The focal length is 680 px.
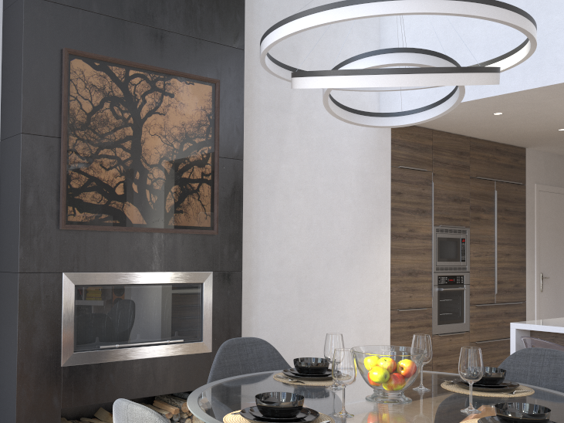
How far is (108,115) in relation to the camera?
12.7 feet

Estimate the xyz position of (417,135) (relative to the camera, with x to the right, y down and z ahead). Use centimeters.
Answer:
(122, -68, 631)

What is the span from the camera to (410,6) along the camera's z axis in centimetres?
214

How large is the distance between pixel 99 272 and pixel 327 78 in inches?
79.5

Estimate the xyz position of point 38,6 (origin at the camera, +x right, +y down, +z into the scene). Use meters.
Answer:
(-1.30, -1.10, 3.63)

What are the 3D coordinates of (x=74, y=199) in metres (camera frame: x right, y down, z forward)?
(-1.14, -0.07, 3.70)

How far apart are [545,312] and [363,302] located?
3009mm

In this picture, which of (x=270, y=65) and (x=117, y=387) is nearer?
(x=270, y=65)

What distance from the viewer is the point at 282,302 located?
5.14 metres

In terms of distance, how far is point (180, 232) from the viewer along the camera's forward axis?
13.6ft

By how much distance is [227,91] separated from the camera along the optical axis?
176 inches

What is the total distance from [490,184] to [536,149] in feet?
3.20

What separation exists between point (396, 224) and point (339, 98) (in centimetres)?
124

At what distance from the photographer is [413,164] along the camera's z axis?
20.5ft

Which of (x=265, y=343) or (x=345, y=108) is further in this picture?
(x=265, y=343)

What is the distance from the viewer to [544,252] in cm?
775

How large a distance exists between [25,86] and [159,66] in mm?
858

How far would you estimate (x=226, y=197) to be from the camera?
4422 millimetres

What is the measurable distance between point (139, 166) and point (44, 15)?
97 cm

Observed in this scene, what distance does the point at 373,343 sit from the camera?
5805 mm

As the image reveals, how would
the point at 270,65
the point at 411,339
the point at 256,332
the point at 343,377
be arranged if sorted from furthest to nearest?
the point at 411,339, the point at 256,332, the point at 270,65, the point at 343,377

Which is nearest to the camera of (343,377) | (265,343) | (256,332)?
(343,377)

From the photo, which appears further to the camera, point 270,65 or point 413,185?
point 413,185
